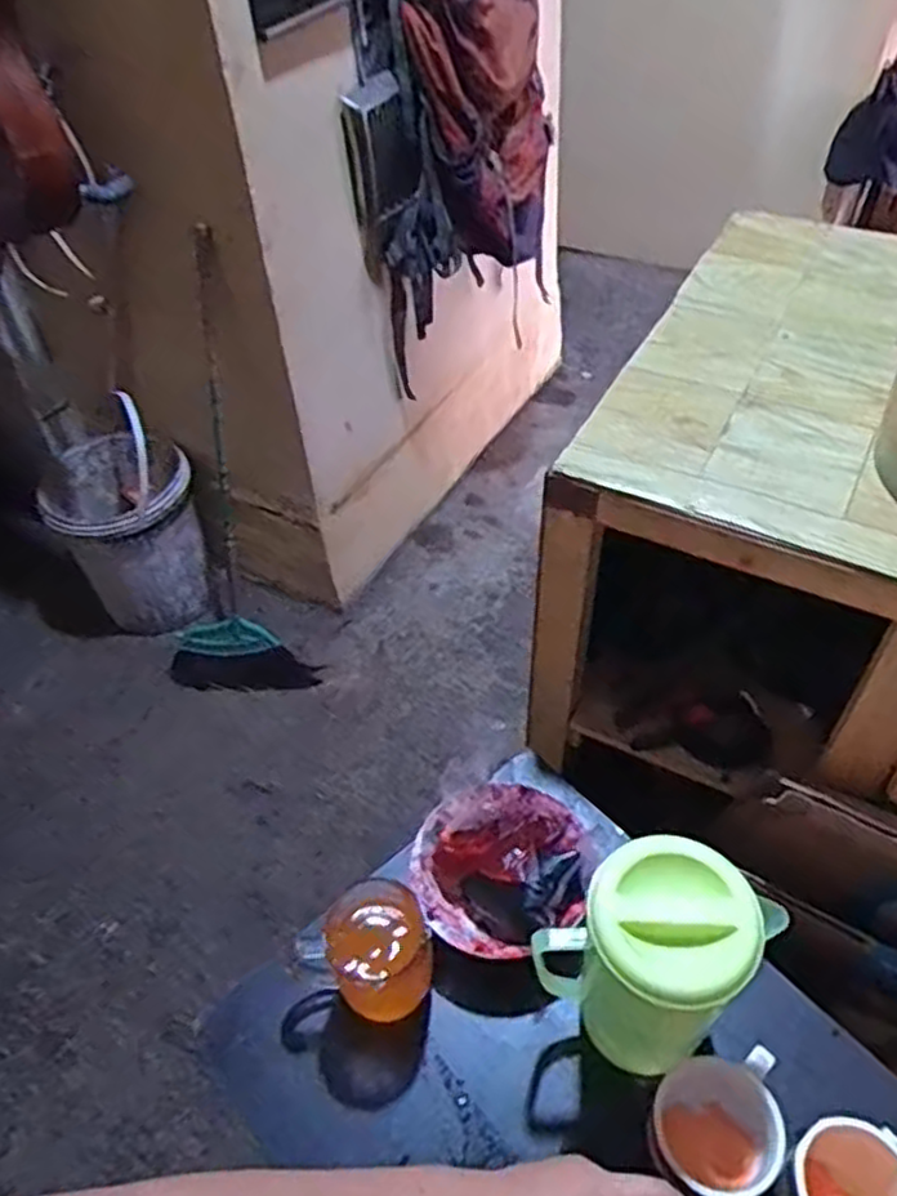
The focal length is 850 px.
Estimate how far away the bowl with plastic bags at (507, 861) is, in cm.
72.9
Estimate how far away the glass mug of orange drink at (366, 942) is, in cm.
67.1
